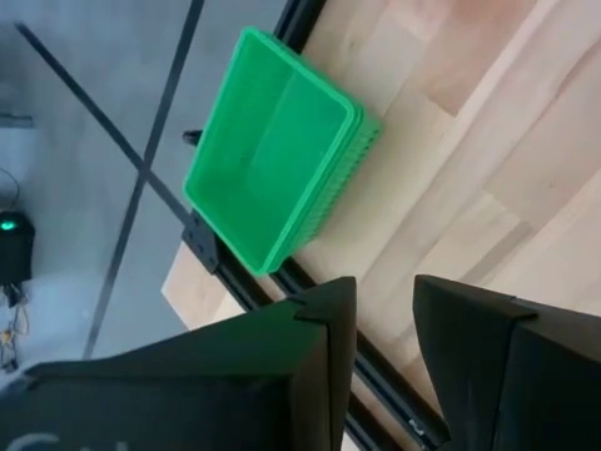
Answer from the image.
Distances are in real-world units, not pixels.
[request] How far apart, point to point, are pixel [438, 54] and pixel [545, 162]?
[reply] 10.1 cm
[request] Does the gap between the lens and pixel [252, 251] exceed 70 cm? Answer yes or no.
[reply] no
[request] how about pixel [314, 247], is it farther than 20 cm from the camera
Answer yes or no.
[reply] yes
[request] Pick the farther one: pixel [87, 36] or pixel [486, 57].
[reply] pixel [87, 36]
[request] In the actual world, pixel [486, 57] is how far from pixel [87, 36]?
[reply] 199.4 cm
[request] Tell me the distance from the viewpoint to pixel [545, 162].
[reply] 23.2 cm
